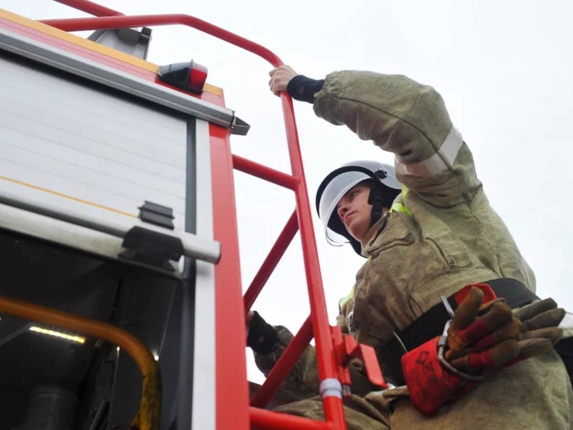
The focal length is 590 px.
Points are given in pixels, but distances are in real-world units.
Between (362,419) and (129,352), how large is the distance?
3.61 ft

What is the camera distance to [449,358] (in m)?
1.69

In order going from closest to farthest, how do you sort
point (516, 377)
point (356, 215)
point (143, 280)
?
point (143, 280) < point (516, 377) < point (356, 215)

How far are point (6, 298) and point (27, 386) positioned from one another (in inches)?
29.5

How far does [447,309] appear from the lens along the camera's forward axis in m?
1.88

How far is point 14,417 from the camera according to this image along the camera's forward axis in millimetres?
1840

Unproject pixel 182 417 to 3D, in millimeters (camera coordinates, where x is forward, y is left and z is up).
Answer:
(1010, 177, -346)

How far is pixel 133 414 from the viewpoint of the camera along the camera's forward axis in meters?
1.41

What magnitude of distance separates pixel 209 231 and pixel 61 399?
2.96ft

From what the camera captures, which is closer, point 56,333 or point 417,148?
point 56,333

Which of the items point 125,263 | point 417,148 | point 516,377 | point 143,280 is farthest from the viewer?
point 417,148

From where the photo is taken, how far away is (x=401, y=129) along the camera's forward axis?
221 cm

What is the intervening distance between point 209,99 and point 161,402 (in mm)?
1047

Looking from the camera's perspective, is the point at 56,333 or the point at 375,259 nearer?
the point at 56,333

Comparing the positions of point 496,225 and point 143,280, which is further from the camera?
point 496,225

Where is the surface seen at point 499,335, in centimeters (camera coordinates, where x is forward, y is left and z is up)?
(160, -58, -33)

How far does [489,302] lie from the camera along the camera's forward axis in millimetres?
1645

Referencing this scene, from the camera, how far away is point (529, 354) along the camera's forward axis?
161 cm

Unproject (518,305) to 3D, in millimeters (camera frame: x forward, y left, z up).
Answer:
(1911, -760, -298)

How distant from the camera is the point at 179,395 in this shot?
1.04 meters

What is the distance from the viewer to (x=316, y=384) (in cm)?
248

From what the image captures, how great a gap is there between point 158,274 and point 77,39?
111 centimetres

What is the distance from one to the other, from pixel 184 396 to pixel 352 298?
72.9 inches
